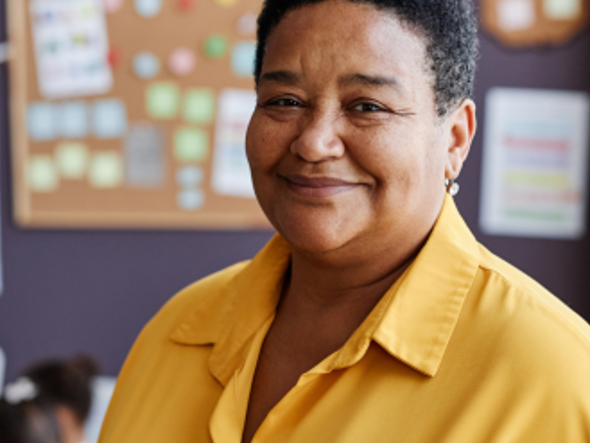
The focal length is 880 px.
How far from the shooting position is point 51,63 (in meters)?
3.10

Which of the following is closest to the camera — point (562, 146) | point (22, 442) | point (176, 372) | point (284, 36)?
point (284, 36)

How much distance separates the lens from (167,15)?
3.02 m

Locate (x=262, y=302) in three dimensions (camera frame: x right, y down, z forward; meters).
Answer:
(-0.04, 0.09, 1.02)

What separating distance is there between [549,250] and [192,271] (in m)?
1.24

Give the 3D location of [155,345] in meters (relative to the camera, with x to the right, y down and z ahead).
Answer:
(-0.17, 0.15, 1.06)

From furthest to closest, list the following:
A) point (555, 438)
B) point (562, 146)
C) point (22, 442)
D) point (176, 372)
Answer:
point (562, 146) > point (22, 442) > point (176, 372) > point (555, 438)

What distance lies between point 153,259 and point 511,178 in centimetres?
128

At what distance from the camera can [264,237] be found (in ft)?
10.2

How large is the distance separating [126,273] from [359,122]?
2463mm

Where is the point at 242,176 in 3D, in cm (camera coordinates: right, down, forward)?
(-18, -16, 308)

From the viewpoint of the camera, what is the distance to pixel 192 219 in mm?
3100

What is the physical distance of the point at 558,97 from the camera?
2.89 m

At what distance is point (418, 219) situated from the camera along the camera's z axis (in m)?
0.88

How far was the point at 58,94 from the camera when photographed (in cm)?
311

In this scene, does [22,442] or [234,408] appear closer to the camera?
[234,408]

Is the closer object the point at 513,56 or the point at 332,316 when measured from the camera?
the point at 332,316

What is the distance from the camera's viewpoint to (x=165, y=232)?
10.3 ft

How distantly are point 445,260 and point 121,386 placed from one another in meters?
0.46

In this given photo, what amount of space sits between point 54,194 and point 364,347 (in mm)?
2516

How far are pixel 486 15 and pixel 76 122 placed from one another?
1.46 m

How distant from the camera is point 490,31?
2.91m

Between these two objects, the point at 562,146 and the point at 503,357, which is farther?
the point at 562,146
